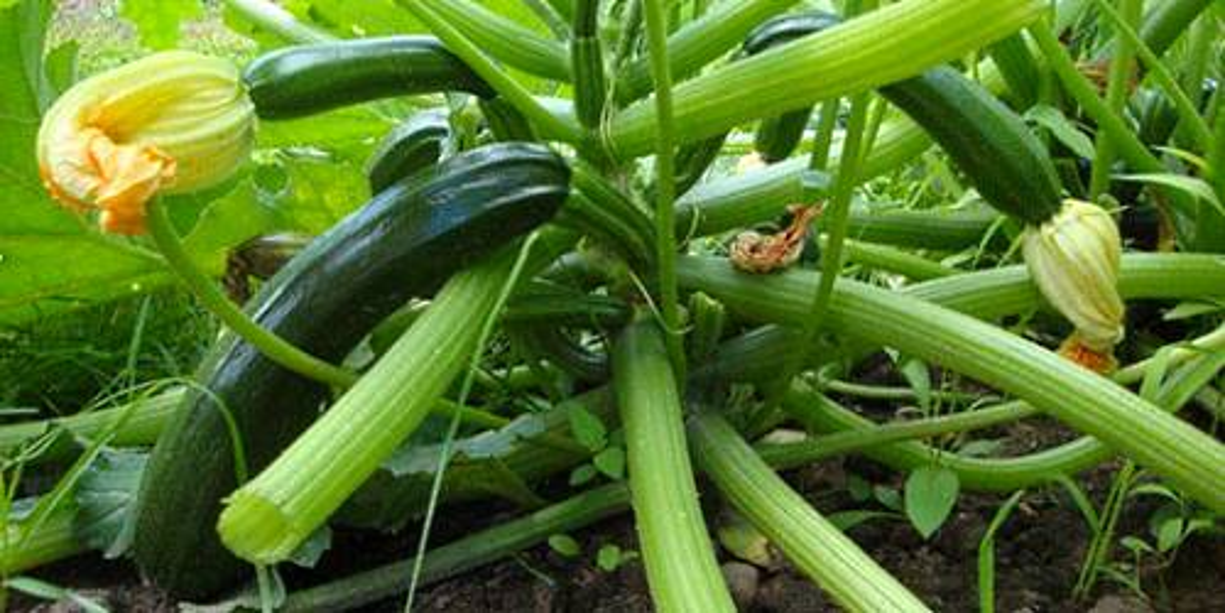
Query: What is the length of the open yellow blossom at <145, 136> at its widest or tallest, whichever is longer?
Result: 8.1 cm or so.
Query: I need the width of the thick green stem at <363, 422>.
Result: 2.7 cm
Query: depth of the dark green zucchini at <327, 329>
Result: About 100.6 cm.
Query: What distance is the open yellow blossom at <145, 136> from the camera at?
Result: Approximately 87.1 cm.
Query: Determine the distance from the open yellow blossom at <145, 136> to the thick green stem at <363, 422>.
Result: I get 13.4 cm.
